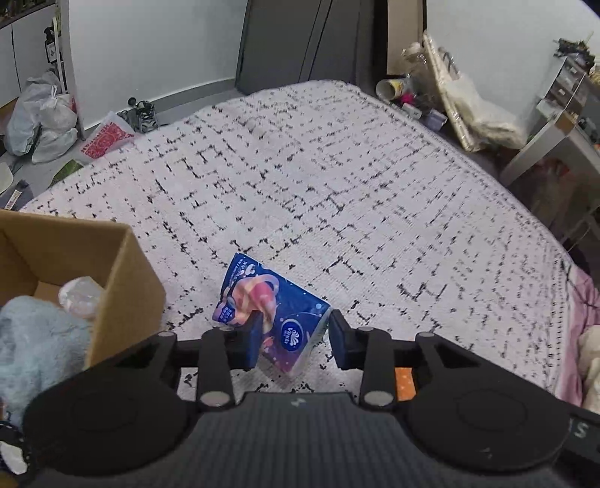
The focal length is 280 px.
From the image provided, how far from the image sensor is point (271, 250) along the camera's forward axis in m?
0.253

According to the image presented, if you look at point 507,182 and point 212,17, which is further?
point 212,17

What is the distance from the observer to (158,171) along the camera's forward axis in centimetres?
28.9

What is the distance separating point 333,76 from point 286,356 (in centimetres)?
123.7

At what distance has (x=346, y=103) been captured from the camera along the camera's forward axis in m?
0.485

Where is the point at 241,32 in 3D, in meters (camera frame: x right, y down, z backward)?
(-0.303, -1.186, -1.154)

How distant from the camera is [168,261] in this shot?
230mm

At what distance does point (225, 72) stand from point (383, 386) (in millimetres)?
1678

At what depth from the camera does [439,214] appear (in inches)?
13.28

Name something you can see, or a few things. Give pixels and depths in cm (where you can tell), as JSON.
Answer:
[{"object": "blue tissue pack", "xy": [270, 300], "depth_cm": 14.7}, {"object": "black-flecked white bed cover", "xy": [337, 187], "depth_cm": 32.2}, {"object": "red patterned bag", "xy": [105, 138], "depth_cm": 81.2}, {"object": "pale blue fluffy cloth", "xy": [38, 338]}, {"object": "open cardboard box", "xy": [124, 285], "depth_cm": 12.6}, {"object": "pink sheet", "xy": [581, 319]}]

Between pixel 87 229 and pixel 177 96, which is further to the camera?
pixel 177 96

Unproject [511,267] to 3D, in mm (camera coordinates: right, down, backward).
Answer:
(303, 23, -307)

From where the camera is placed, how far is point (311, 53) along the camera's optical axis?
1.037 m

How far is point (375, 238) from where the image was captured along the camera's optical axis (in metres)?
0.284

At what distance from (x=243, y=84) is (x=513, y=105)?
1382 millimetres

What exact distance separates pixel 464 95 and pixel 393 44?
0.236 m

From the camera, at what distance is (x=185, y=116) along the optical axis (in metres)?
1.181

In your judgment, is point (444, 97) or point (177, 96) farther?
point (177, 96)
